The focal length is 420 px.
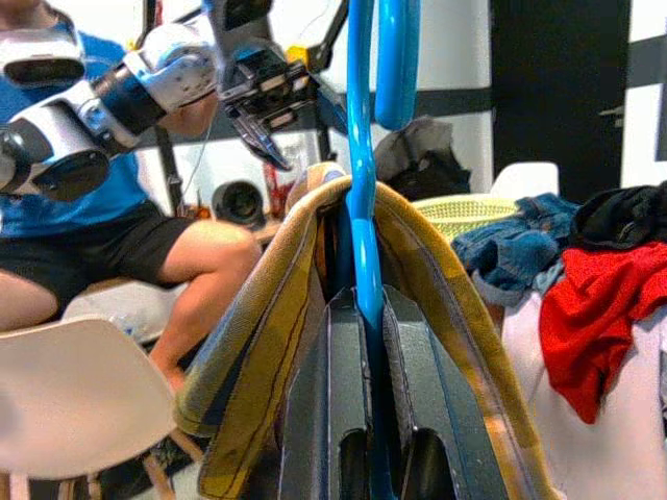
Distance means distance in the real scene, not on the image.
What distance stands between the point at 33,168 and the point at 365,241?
1.167 feet

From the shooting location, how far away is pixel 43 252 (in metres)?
0.918

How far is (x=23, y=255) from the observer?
88.9cm

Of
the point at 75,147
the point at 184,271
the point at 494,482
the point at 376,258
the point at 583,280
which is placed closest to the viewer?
the point at 494,482

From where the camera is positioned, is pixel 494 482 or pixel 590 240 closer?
pixel 494 482

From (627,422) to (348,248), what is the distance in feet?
1.626

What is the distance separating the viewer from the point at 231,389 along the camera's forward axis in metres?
0.111

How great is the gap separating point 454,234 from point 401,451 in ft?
2.302

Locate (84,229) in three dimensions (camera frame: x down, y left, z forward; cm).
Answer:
(-3.7, 57.1, 95.5)

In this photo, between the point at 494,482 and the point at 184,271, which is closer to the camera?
the point at 494,482

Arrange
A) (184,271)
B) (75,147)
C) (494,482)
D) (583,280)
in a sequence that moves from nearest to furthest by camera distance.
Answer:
(494,482) → (75,147) → (583,280) → (184,271)

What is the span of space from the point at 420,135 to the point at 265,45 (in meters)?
1.069

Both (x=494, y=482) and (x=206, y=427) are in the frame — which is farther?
(x=206, y=427)

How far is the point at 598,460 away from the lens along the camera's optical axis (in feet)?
1.562

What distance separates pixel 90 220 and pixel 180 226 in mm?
200

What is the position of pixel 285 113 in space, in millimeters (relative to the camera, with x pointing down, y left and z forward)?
(-113, 42, 357)

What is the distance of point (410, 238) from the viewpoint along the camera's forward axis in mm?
118

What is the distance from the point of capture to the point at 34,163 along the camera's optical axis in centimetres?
34.0

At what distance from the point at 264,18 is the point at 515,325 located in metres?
0.478

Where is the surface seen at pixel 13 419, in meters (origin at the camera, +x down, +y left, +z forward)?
(0.307, 0.569, 0.742)

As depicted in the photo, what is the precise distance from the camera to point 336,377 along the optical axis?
7.2 centimetres

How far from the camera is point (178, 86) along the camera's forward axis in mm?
359

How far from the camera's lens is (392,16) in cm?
8.7
